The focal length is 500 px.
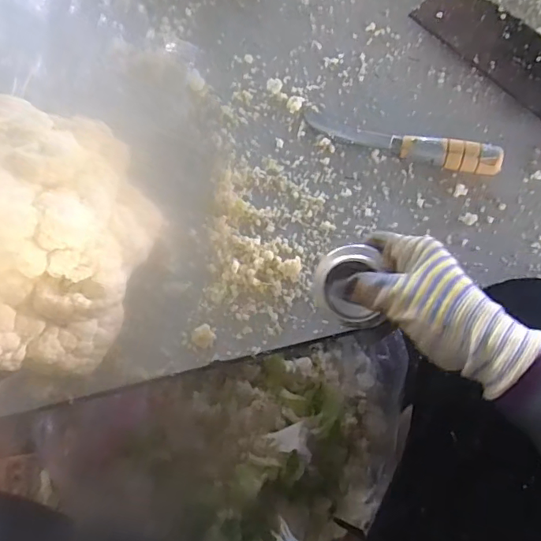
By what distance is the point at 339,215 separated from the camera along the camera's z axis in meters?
0.437

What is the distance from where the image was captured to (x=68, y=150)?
12.60 inches

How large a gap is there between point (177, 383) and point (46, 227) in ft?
1.346

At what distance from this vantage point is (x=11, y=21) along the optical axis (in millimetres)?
408

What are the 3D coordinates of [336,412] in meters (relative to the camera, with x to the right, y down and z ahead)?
(0.083, 0.179, 0.636)

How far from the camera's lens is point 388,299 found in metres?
0.333

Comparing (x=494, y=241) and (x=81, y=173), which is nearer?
(x=81, y=173)

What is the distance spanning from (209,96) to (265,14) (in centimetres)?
11.2

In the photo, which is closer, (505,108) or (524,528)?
(524,528)

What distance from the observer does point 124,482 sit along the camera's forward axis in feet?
1.958

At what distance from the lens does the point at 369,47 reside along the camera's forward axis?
0.489m

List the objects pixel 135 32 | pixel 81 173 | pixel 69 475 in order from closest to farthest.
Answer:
pixel 81 173, pixel 135 32, pixel 69 475

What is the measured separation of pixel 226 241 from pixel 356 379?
1.107 ft

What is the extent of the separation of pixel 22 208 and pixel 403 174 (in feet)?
1.020

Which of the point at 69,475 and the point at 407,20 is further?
the point at 69,475

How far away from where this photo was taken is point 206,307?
40.8 cm

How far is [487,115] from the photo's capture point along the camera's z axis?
0.469 metres

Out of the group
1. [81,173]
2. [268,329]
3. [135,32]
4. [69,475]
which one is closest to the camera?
[81,173]

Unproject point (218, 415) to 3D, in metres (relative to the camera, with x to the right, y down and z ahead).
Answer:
(-0.065, 0.180, 0.625)

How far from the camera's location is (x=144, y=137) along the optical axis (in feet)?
1.465

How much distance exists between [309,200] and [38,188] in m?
0.221

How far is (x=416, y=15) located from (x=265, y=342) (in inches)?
13.91

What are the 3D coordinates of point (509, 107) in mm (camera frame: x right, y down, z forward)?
(224, -153, 471)
